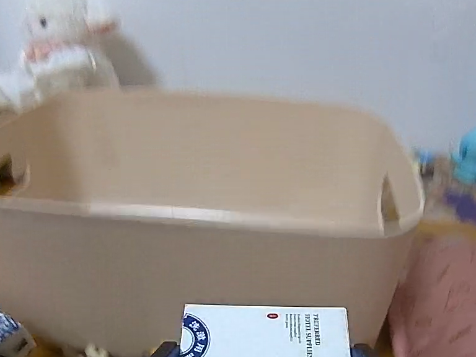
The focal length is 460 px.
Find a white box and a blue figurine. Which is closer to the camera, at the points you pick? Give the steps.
White box: pixel (237, 350), depth: about 13.4 cm
Blue figurine: pixel (474, 154), depth: about 51.5 cm
Comparison: 13.4 < 51.5
Answer: white box
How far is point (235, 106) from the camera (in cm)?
36.9
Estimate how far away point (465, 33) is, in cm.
51.3
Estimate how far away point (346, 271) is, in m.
0.208
